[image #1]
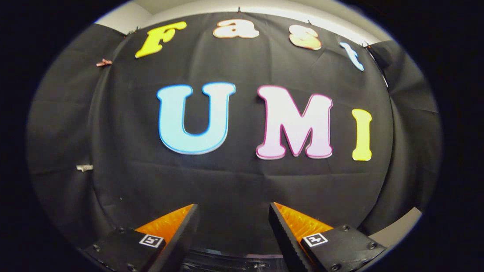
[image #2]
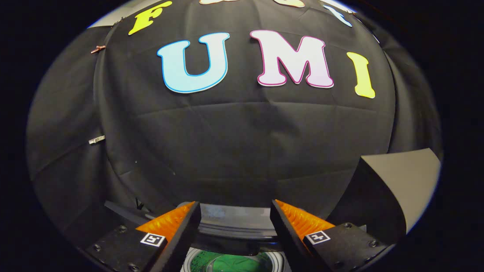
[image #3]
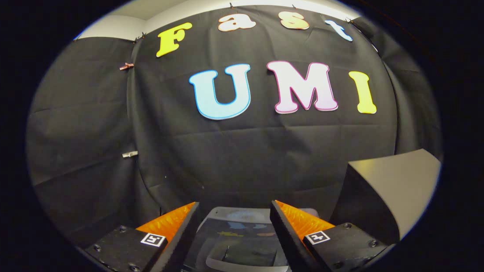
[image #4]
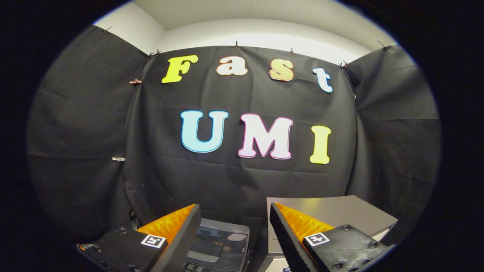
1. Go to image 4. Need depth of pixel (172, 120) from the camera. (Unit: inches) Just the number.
35.6
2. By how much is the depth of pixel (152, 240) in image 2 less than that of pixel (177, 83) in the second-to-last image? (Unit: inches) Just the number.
26.1
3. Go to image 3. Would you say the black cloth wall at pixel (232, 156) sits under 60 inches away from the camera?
Yes
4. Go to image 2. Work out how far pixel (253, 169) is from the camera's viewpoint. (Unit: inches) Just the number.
24.4
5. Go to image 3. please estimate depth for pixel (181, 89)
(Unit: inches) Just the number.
28.0
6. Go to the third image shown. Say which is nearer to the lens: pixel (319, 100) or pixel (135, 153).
pixel (319, 100)
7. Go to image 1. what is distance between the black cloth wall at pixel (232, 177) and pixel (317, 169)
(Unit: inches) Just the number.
13.7
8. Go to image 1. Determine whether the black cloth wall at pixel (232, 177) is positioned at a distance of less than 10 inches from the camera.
No
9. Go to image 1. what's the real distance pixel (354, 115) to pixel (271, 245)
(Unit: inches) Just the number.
32.2
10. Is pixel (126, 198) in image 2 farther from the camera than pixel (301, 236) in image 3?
Yes
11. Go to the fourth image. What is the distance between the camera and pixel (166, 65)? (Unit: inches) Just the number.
38.8
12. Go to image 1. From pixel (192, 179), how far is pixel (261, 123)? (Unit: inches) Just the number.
13.9
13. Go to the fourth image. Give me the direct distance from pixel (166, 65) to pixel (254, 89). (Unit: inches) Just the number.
32.1
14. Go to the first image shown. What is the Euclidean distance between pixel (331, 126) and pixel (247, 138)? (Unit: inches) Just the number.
14.6
